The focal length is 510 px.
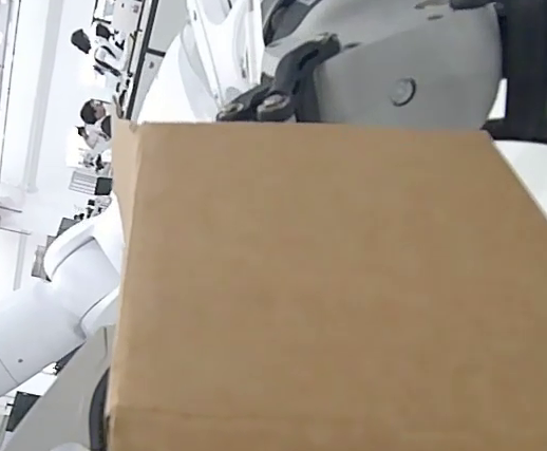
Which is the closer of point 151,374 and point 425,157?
point 151,374

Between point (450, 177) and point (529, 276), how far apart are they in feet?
0.10

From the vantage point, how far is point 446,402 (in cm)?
7.0

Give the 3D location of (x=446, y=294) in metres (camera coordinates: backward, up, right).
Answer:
(-0.088, -0.011, 0.027)

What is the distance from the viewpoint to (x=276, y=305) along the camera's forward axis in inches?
3.10

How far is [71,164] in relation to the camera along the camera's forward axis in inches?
267.29

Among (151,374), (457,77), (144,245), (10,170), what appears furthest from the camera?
(10,170)

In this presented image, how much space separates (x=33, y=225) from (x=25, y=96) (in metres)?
1.81

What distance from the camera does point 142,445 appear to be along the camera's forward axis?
0.06 m

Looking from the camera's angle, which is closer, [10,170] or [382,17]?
[382,17]

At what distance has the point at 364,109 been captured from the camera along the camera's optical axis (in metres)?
0.18

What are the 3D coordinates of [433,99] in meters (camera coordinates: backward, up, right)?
(-0.187, 0.041, 0.050)

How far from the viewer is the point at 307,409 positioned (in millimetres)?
64

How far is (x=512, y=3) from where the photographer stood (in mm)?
171

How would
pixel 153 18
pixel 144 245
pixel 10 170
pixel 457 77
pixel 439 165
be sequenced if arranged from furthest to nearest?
1. pixel 10 170
2. pixel 153 18
3. pixel 457 77
4. pixel 439 165
5. pixel 144 245

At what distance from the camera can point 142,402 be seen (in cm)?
6.1

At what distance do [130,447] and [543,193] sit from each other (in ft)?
1.48

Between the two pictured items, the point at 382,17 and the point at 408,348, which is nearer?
the point at 408,348

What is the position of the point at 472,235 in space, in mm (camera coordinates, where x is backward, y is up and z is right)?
(-102, -2, 35)

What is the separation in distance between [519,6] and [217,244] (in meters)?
0.13

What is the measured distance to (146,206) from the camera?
9.5 cm

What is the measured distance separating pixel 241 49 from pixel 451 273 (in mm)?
210

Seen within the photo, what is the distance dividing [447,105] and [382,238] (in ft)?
0.34
